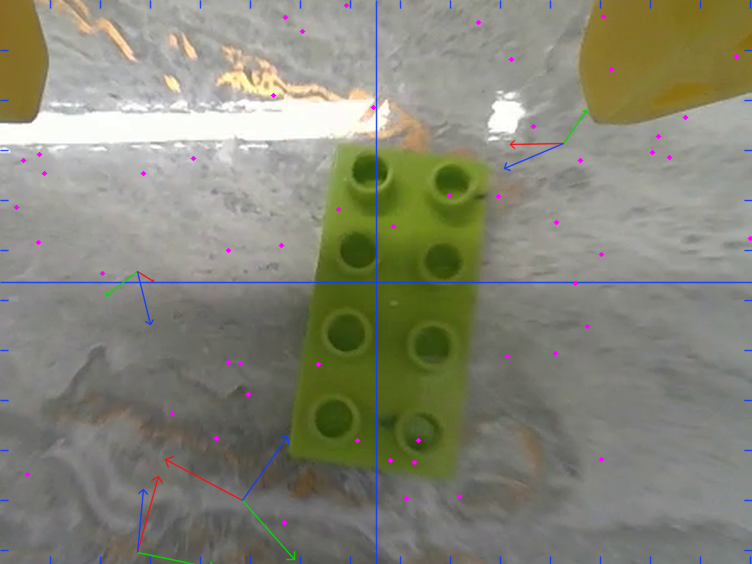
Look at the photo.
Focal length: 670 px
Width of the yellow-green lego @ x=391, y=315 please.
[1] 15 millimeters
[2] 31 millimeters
2
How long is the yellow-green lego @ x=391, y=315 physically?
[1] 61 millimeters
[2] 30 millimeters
1
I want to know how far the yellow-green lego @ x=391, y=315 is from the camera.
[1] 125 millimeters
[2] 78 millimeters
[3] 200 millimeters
1
